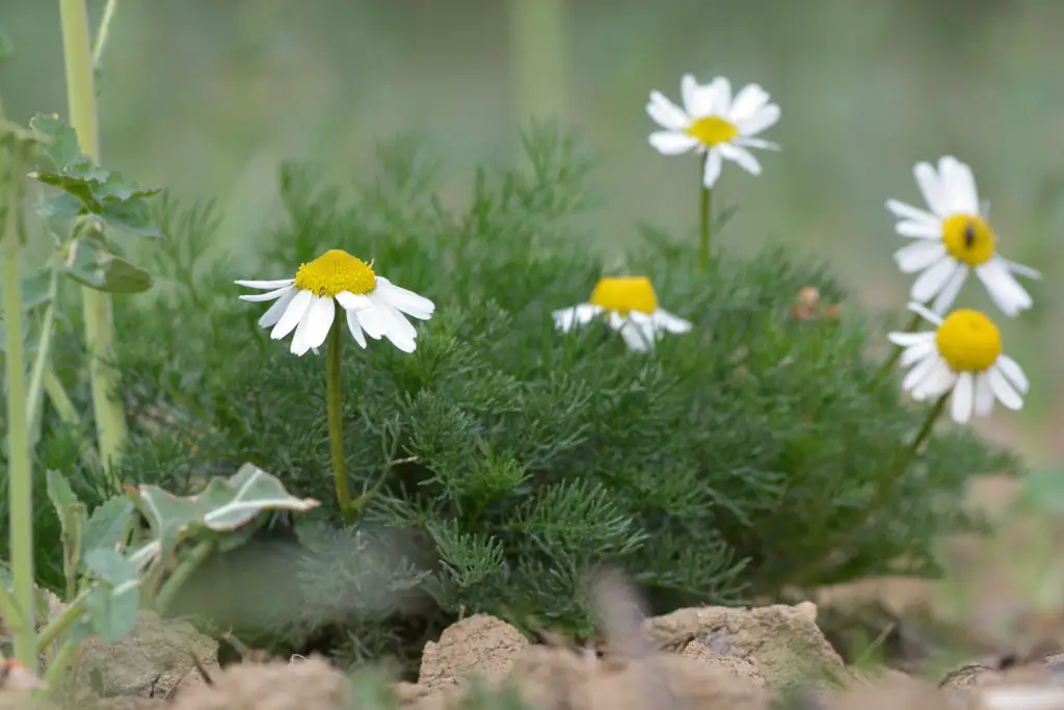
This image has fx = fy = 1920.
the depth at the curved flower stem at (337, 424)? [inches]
12.7
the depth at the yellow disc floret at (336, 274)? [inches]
12.4
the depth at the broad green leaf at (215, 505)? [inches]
11.8
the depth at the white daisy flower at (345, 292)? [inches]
12.3
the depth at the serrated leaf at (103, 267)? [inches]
12.5
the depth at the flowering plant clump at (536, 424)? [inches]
13.6
